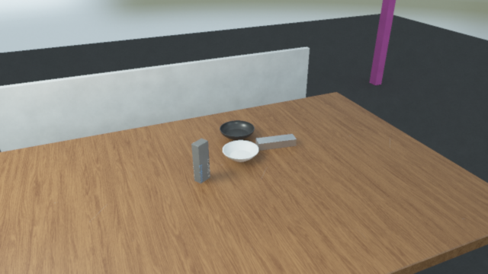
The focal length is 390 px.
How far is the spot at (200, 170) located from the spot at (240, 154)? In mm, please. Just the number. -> 159
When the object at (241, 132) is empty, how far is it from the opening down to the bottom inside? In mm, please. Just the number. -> 20
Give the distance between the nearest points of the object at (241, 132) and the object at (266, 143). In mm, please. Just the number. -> 26
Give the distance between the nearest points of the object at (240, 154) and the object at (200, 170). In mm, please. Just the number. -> 71
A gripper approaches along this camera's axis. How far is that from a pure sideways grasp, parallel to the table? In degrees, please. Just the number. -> 29
